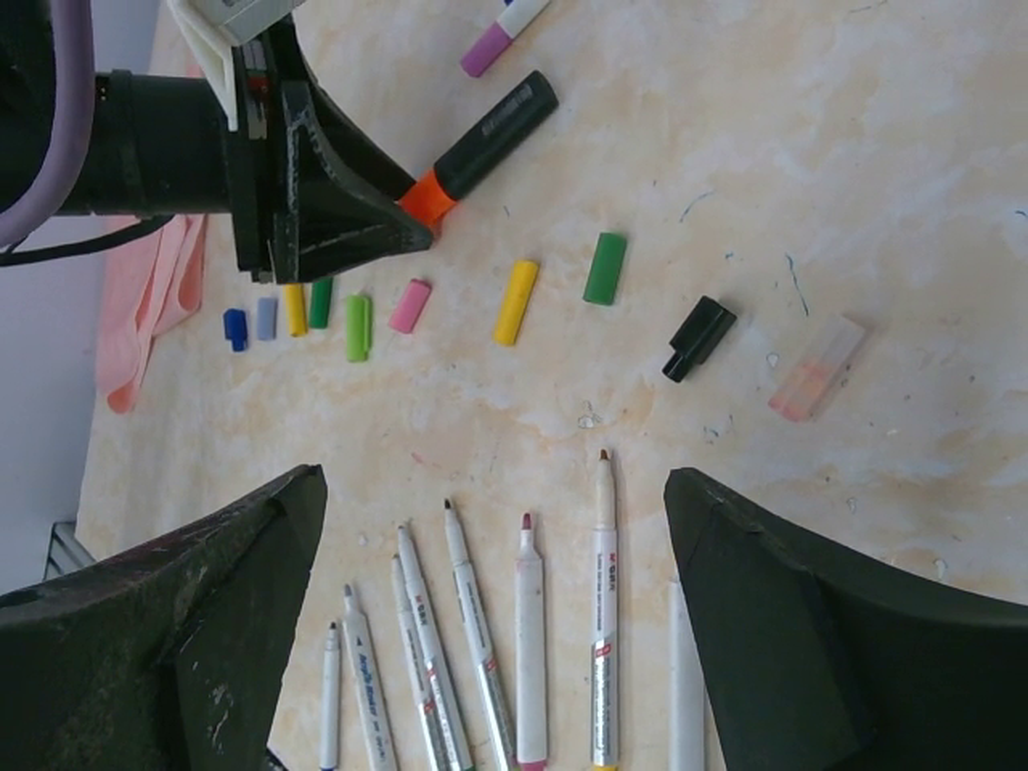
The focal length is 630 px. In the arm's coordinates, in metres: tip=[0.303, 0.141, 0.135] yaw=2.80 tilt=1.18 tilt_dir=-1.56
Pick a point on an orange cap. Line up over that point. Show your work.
Orange cap: pixel (423, 201)
Going straight down, the gripper lands at: (707, 488)
Gap right in the image ≈ -0.144 m
Gap up in the image ≈ 0.158 m
Image right, in the arm's axes = (cos(yaw), sin(yaw)) = (cos(2.80), sin(2.80)) = (-0.942, 0.335)
Image up, in the arm's axes = (-sin(yaw), cos(yaw)) = (-0.335, -0.942)
Move = gap right * image right + gap up * image up = -0.144 * (-0.942, 0.335) + 0.158 * (-0.335, -0.942) = (0.083, -0.197) m
Target = tip + move = (0.303, 0.141) + (0.083, -0.197) = (0.386, -0.056) m
Length of the move = sqrt(0.083^2 + (-0.197)^2) = 0.214 m
Lined up to begin with (within 0.02 m)? 0.214 >= 0.02, so no
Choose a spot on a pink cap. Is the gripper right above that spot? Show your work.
Pink cap: pixel (415, 296)
Going straight down, the gripper lands at: (707, 488)
Gap right in the image ≈ -0.158 m
Gap up in the image ≈ 0.108 m
Image right, in the arm's axes = (cos(yaw), sin(yaw)) = (cos(2.80), sin(2.80)) = (-0.942, 0.335)
Image up, in the arm's axes = (-sin(yaw), cos(yaw)) = (-0.335, -0.942)
Move = gap right * image right + gap up * image up = -0.158 * (-0.942, 0.335) + 0.108 * (-0.335, -0.942) = (0.113, -0.155) m
Target = tip + move = (0.303, 0.141) + (0.113, -0.155) = (0.416, -0.014) m
Length of the move = sqrt(0.113^2 + (-0.155)^2) = 0.192 m
Lined up (within 0.02 m)? 0.192 >= 0.02, so no
